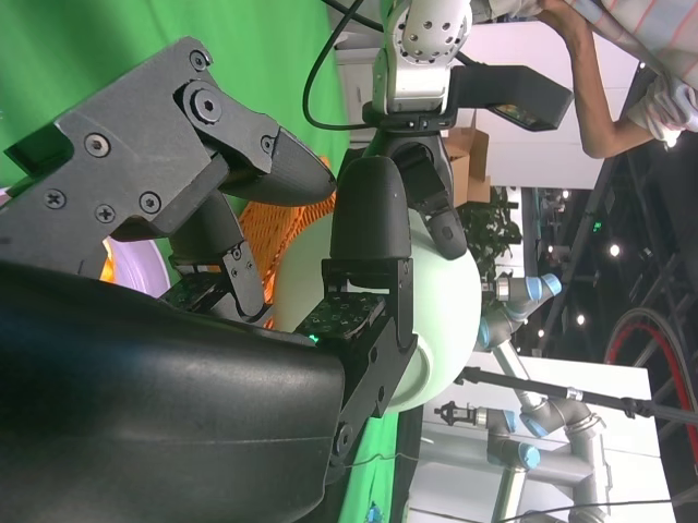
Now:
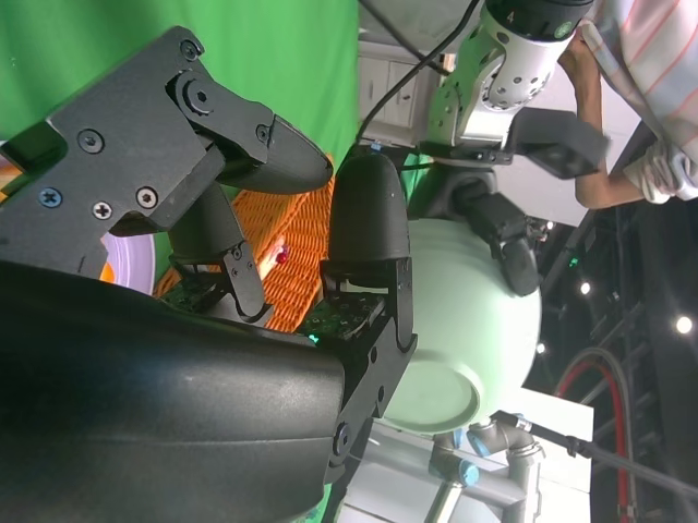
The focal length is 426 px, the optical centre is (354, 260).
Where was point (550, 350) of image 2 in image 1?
[589, 319]
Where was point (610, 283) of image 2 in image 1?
[639, 241]
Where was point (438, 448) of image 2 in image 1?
[493, 435]
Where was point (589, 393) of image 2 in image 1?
[641, 356]
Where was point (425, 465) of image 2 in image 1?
[484, 455]
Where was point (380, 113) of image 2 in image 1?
hidden
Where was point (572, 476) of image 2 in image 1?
[638, 443]
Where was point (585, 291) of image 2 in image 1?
[615, 253]
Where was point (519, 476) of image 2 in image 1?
[583, 451]
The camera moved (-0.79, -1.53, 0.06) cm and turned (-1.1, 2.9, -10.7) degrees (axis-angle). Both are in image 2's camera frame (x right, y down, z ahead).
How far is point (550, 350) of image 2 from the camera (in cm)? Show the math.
Same point in image 1: (589, 319)
Lens distortion: small
Without the rotation = (589, 319) rotated by (1.1, -2.9, 10.7) degrees = (547, 349)
Shift in x = 547 - 550 = -3 px, too small to triangulate
Depth ≈ 578.7 cm
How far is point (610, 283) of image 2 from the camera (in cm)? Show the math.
Same point in image 1: (639, 241)
Lens distortion: small
Without the rotation = (639, 241) rotated by (1.1, -2.9, 10.7) degrees = (608, 283)
Shift in x = 608 - 610 = -2 px, too small to triangulate
Depth ≈ 532.3 cm
